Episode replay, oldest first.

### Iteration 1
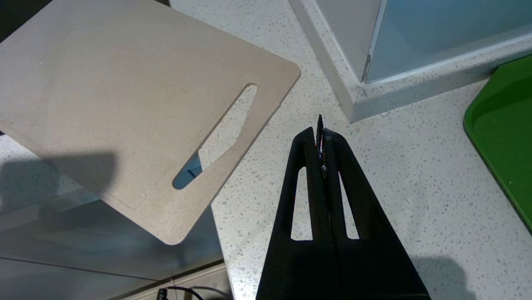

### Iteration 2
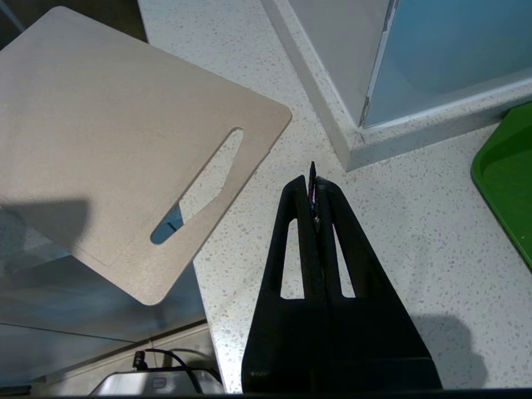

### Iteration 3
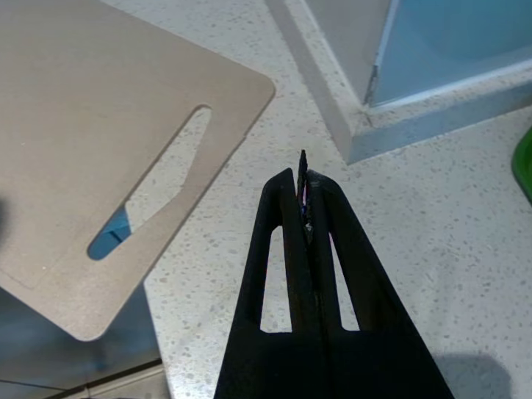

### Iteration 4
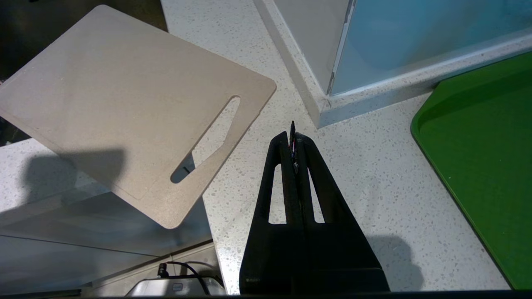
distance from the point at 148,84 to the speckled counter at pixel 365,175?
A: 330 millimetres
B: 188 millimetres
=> A
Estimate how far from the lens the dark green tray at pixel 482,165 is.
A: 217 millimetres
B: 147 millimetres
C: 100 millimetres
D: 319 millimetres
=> D
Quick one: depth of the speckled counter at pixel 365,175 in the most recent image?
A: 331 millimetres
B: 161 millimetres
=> A
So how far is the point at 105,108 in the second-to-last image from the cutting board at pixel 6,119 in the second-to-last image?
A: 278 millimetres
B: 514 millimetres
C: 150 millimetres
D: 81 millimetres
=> D
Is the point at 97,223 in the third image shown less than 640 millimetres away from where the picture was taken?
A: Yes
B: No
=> A
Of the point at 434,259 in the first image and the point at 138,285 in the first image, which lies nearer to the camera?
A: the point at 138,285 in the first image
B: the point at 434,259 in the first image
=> B
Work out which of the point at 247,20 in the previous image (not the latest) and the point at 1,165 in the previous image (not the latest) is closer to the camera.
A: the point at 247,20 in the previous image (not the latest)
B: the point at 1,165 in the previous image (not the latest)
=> B
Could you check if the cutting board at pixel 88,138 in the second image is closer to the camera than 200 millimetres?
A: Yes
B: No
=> B
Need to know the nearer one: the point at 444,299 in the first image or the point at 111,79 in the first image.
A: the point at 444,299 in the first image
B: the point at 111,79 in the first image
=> A
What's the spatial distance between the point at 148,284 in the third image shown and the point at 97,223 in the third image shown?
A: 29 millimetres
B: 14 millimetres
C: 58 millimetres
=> C
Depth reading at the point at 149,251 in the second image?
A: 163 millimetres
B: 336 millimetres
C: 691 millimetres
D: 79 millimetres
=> B
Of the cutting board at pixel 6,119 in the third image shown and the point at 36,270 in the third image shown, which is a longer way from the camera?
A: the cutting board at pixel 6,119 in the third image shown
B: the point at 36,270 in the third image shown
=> A
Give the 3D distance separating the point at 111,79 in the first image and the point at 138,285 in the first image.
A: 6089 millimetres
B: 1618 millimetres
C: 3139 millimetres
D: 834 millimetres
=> D
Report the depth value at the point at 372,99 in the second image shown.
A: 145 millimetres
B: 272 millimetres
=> B
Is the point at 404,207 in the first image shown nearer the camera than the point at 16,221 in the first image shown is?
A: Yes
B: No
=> A
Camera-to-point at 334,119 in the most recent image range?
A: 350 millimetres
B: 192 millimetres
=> A
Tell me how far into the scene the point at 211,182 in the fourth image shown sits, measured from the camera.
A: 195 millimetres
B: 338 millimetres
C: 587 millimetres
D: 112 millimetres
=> B
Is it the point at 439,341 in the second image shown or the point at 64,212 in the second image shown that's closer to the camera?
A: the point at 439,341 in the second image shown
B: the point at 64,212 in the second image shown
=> A
